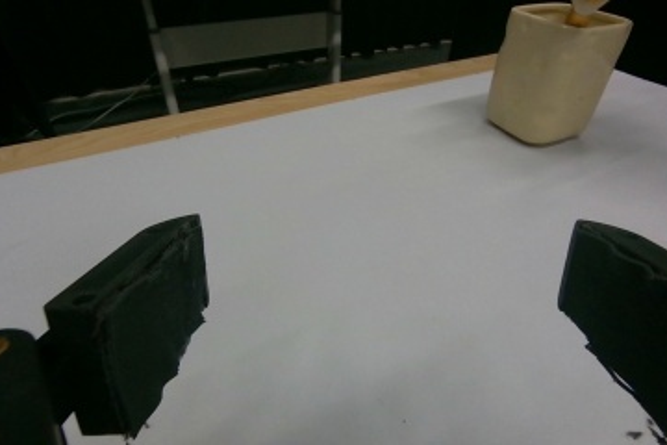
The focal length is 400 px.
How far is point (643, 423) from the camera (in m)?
0.19
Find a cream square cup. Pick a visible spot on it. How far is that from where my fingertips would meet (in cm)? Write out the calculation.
Where the fingertips would meet: pixel (380, 249), depth ≈ 11.4 cm
Cream square cup: pixel (553, 71), depth ≈ 34.5 cm
Forward = object depth − fingertip depth = 34.5 − 11.4 = 23.1 cm
Right of the fingertips ≈ 16.9 cm
Down from the fingertips ≈ -13.8 cm
Straight-line distance = √(forward² + right² + down²) = √(23.1² + 16.9² + (-13.8)²) = 31.8 cm
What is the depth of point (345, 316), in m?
0.23
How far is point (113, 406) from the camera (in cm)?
6.2
